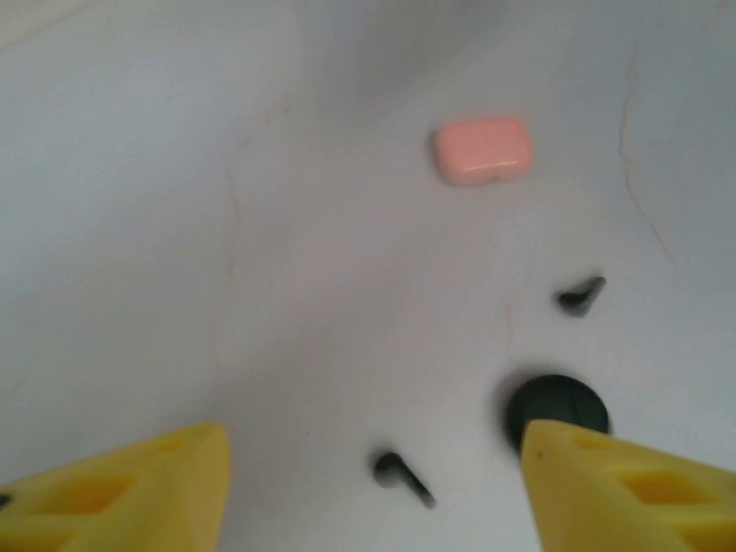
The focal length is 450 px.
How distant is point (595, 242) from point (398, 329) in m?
0.13

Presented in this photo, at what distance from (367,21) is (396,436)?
0.32 metres

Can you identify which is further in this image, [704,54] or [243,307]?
[704,54]

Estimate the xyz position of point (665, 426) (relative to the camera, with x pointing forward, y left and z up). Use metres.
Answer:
(0.224, -0.149, -0.076)

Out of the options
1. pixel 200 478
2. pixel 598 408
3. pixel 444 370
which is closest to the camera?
pixel 200 478

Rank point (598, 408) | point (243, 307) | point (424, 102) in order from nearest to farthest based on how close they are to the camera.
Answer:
1. point (598, 408)
2. point (243, 307)
3. point (424, 102)

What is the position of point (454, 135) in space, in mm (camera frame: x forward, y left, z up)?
(287, -55, 89)

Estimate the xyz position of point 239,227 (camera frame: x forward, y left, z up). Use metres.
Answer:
(0.288, 0.082, 0.031)

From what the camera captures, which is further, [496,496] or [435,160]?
[435,160]

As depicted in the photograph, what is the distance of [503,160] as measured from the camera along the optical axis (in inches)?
10.96

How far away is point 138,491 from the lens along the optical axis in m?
0.07

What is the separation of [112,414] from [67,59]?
0.992 ft

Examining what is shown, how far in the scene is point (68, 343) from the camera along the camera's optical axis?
259 millimetres

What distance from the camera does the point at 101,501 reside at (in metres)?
0.07

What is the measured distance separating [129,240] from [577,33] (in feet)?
1.19

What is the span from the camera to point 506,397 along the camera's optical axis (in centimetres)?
23.4

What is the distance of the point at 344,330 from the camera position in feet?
0.83

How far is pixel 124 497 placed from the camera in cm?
6.7

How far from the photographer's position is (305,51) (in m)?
0.36

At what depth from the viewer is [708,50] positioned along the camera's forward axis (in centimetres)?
33.7

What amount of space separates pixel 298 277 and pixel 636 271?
7.80 inches

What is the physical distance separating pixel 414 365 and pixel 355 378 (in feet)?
0.11

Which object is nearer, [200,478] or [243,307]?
[200,478]
